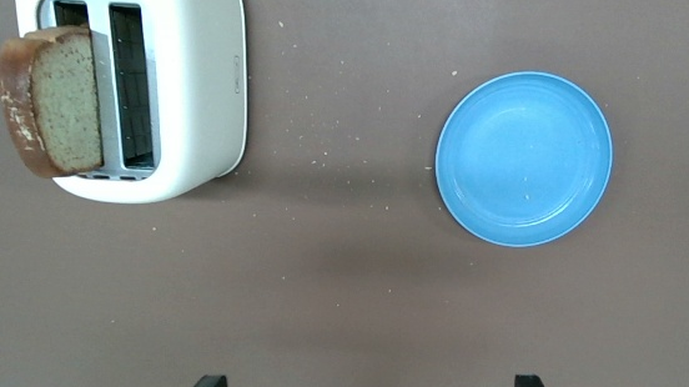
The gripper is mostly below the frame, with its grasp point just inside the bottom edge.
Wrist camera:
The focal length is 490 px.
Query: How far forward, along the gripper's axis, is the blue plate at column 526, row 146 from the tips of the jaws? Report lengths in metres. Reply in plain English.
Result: Only counting the approach direction, the blue plate at column 526, row 146 is forward of the fingertip plane by 0.397 m.
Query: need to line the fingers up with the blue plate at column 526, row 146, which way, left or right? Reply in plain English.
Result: From the hand's current position, the blue plate at column 526, row 146 is to the right.
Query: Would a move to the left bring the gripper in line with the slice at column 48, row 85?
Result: Yes
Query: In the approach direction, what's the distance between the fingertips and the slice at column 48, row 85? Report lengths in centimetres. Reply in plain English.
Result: Projected onto the approach axis, the distance from the fingertips to the slice at column 48, row 85 comes to 17.9 cm.
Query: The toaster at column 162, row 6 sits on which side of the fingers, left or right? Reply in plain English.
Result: Aligning the TCP with the toaster at column 162, row 6 requires a shift to the left.
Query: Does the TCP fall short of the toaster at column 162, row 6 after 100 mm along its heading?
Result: Yes
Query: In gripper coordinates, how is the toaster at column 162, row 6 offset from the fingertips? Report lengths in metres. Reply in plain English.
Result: Measured from the fingertips in the gripper frame, the toaster at column 162, row 6 lies 0.175 m to the left, 0.194 m up and 0.222 m forward.
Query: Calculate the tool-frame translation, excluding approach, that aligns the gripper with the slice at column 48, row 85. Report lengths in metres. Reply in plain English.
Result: The sideways and vertical offset from the gripper's axis to the slice at column 48, row 85 is 0.236 m to the left and 0.128 m up.
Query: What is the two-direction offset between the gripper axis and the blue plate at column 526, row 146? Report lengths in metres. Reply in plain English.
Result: To line the gripper up with the blue plate at column 526, row 146 in its own frame, it should move 0.149 m to the right and 0.092 m up.
